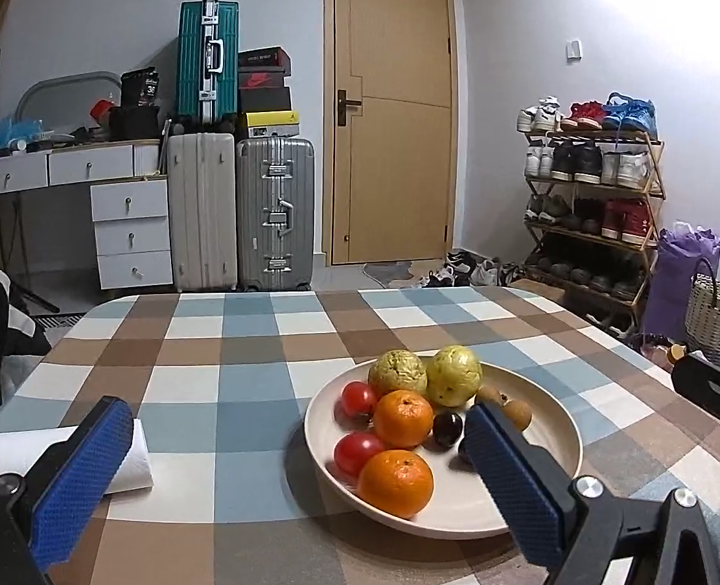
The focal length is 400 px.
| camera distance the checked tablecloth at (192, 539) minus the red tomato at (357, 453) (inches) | -2.1 |
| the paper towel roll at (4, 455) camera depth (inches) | 5.7 |
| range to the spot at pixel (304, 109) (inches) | 83.5 |
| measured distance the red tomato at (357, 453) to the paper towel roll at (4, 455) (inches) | 8.4 |
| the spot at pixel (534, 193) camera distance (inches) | 71.8 |
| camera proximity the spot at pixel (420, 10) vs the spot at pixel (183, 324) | spot at pixel (183, 324) |
